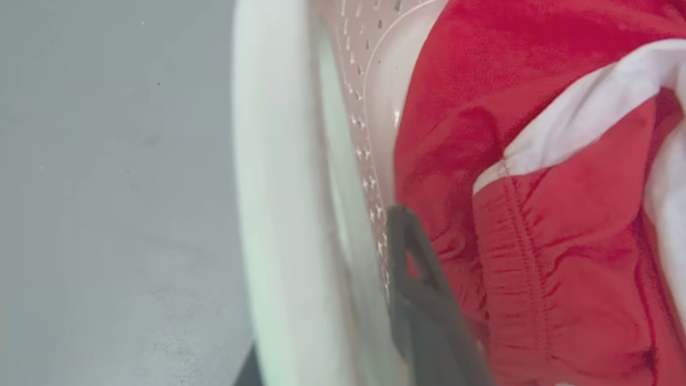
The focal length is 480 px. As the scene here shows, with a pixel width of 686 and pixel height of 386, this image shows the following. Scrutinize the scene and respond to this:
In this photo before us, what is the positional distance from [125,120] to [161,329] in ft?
0.375

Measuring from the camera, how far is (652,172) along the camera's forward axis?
16.1cm

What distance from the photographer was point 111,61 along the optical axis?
0.266 metres

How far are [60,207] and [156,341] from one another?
8.9 centimetres

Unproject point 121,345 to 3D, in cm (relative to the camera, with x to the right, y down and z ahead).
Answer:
(-11.6, 8.0, 25.6)

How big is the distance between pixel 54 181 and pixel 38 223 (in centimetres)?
2.5

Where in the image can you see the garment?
(631, 196)

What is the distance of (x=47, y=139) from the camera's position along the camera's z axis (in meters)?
0.268

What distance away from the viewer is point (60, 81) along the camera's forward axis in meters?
0.268

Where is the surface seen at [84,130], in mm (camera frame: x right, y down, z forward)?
(-141, -34, 266)

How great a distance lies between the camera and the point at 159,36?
26.5cm

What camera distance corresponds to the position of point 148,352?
255 millimetres

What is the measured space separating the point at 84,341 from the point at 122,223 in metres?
0.064

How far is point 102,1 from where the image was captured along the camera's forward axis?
26.7 cm

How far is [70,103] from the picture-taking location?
26.7 cm
